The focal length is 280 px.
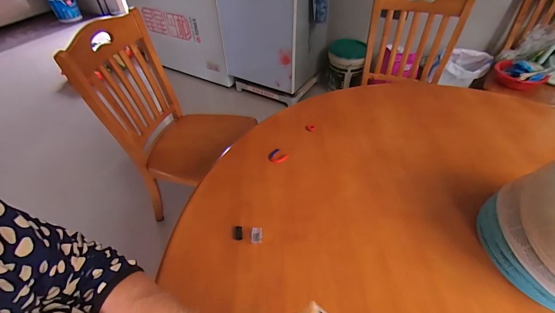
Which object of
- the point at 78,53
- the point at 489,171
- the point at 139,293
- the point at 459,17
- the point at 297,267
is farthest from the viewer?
the point at 459,17

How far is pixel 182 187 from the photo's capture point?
133.7 centimetres

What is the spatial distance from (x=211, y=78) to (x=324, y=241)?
2.051 meters

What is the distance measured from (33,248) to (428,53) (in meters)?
1.632

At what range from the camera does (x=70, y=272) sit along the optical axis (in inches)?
11.86

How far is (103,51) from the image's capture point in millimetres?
994

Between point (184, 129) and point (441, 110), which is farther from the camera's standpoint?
point (184, 129)

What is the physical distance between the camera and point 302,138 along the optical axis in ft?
2.506

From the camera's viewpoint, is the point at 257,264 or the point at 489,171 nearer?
the point at 257,264

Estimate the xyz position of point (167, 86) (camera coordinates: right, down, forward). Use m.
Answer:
(-0.503, -0.321, 1.296)

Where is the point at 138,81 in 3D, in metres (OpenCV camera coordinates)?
(-0.567, -0.303, 1.154)

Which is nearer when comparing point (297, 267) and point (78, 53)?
point (297, 267)

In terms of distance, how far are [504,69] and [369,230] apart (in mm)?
1530

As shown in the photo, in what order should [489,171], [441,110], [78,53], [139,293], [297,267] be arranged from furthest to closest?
[78,53] → [441,110] → [489,171] → [297,267] → [139,293]

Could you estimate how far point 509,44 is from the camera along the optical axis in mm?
1635

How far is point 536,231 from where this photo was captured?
0.445 m

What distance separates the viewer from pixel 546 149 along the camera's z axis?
724 mm

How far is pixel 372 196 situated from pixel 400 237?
104 millimetres

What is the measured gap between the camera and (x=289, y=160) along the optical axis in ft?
2.293

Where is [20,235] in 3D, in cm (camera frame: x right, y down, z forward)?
(-22.8, 7.0, 25.2)

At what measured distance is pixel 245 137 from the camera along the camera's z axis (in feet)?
2.651

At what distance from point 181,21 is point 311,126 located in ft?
5.897

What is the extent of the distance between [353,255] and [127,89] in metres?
1.035
